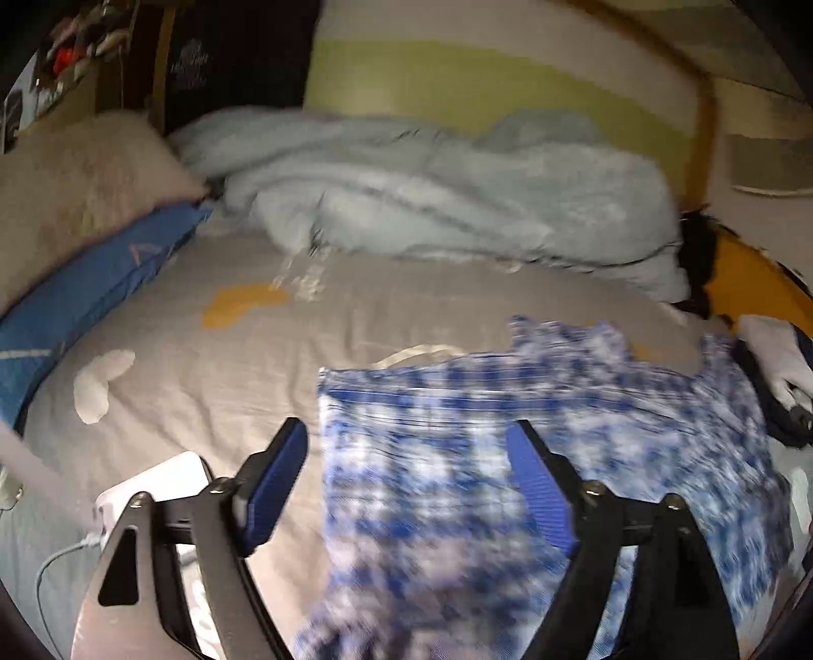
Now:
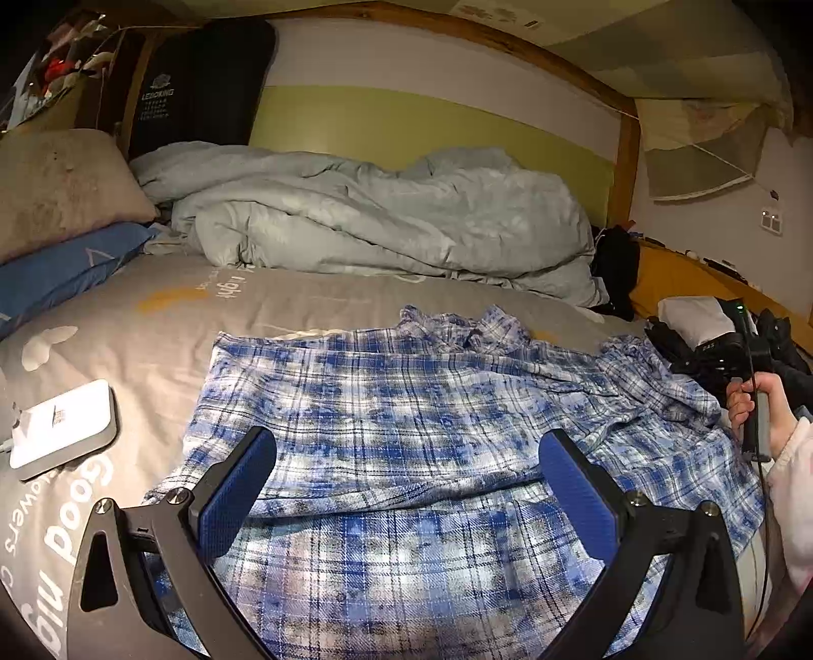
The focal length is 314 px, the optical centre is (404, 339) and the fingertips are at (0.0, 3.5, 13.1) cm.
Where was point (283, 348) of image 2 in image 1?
[401, 389]
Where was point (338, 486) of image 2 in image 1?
[494, 572]
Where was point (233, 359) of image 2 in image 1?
[349, 413]
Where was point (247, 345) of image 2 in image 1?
[359, 389]
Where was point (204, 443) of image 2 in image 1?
[357, 550]
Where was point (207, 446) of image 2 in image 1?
[362, 553]
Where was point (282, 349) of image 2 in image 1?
[399, 390]
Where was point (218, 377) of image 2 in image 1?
[340, 447]
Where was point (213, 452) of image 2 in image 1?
[369, 558]
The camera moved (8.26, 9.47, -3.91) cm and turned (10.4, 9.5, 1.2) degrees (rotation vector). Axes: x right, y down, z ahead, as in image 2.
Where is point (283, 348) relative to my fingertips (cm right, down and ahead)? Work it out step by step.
In image 1: (401, 389)
Lens distortion: small
Without the rotation = (401, 389) rotated by (-10.4, -9.5, -1.2) degrees = (349, 452)
Disparity in y = 452 - 348 = 104 px
Pixels from centre = 452 - 339 = 113 px
Depth = (focal length · move down - pixels from centre · move ahead) / disparity = (314 · 9.47 - 113 · (-3.91)) / 104 = (2973.58 - (-441.83)) / 104 = 3415.41 / 104 = 32.8 cm
Right of the camera ≈ -13.3 cm
Down from the camera ≈ 1.0 cm
Offset = (right, down, depth) - fingertips = (-13.3, 1.0, 32.8) - (0.0, 3.5, 13.1) = (-13.3, -2.5, 19.7) cm
Between the fingers? no
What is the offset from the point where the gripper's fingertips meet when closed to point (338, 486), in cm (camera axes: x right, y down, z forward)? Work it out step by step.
In image 1: (494, 572)
Lens distortion: too large to triangulate
Depth by eye ≈ 18.1 cm
Right of the camera ≈ -4.2 cm
Down from the camera ≈ 9.4 cm
Offset = (right, down, depth) - fingertips = (-4.2, 9.4, 18.1) - (0.0, 3.5, 13.1) = (-4.2, 5.9, 5.0) cm
Between the fingers? no
